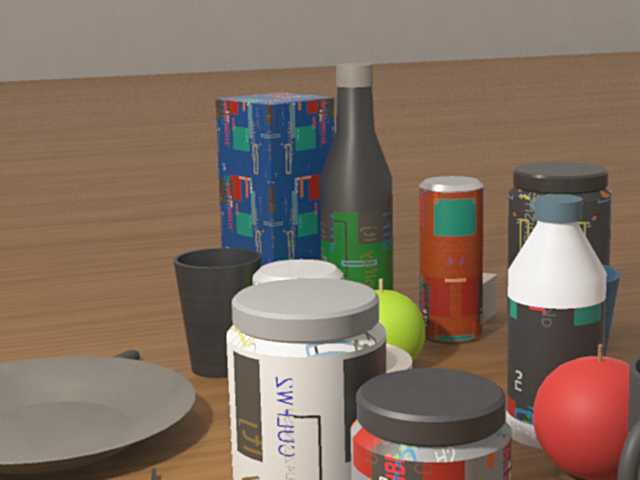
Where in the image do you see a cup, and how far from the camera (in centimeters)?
[211,302], 90.1 centimeters

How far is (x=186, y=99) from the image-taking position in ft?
9.920

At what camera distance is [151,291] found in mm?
1181

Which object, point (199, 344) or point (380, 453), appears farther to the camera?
point (199, 344)

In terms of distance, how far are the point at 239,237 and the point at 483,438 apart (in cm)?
49.9

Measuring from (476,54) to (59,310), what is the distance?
3231 mm

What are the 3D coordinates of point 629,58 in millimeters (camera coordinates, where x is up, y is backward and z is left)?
(614, -4041, -1048)

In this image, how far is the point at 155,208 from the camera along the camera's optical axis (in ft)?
5.267

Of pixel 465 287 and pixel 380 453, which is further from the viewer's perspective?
pixel 465 287

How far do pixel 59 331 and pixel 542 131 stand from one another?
1.417m

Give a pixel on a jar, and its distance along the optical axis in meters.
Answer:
[431,427], 0.538 meters

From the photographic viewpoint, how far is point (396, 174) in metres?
1.831

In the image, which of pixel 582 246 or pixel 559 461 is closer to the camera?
pixel 559 461

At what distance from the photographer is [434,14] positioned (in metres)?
4.092

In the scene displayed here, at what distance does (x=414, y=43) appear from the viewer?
409.0 cm

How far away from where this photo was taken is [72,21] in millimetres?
3721

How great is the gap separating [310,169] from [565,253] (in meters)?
0.302

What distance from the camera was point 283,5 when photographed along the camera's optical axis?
3.921m

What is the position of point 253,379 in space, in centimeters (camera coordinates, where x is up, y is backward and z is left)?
(-7.0, -59.9, 3.3)
